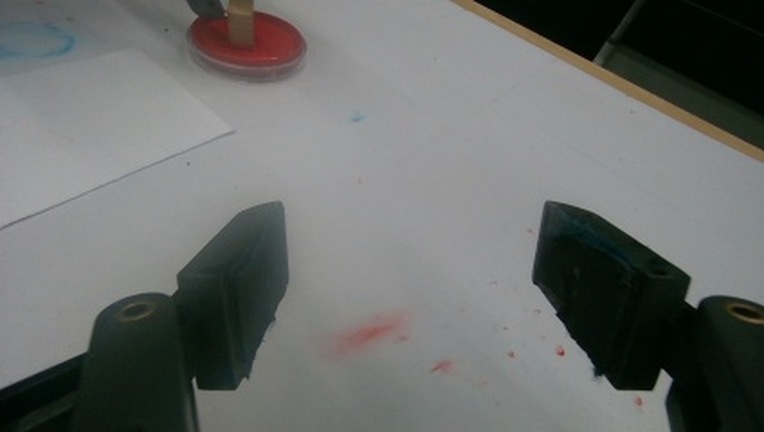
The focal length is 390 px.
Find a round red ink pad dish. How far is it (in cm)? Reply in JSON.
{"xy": [263, 62], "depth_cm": 25.7}
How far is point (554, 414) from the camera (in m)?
0.157
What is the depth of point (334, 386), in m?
0.146
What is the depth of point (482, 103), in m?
0.310
